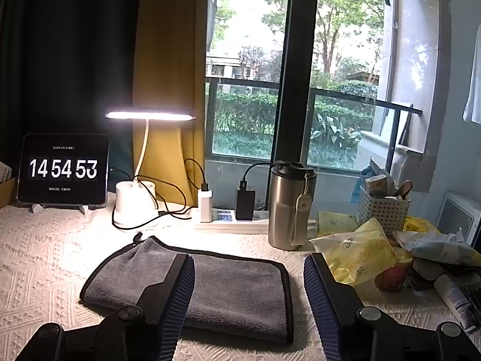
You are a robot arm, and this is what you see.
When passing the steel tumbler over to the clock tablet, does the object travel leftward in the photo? yes
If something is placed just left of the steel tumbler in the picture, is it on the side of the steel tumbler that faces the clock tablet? yes
